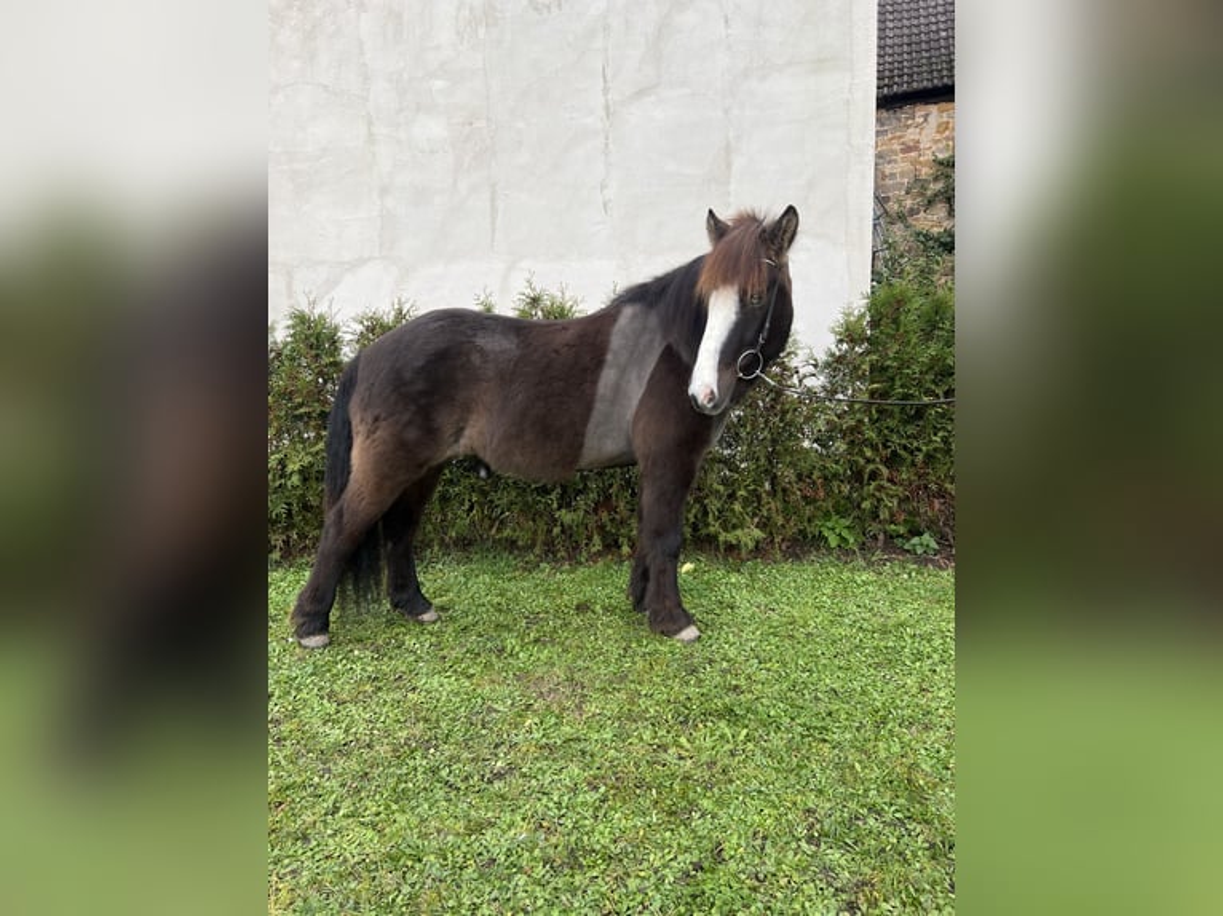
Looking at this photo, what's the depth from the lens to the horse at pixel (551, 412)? The depth is 264 centimetres.
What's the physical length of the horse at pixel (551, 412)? I make the horse at pixel (551, 412) about 222 centimetres.
